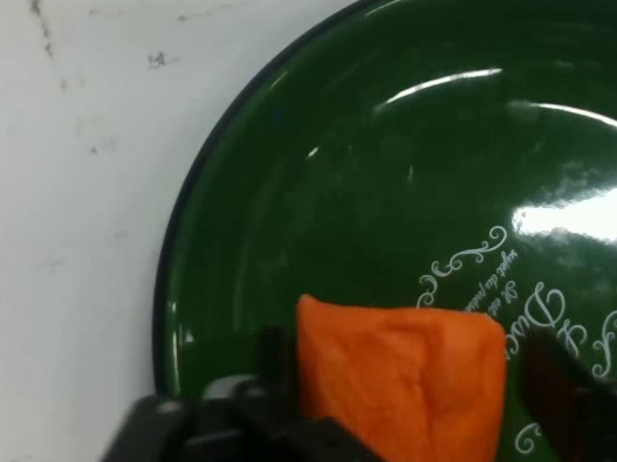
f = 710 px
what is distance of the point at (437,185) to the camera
It's 23.7 centimetres away.
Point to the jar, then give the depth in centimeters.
I can't answer that: there isn't a jar in the photo.
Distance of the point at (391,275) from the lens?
23.1 centimetres, roughly.
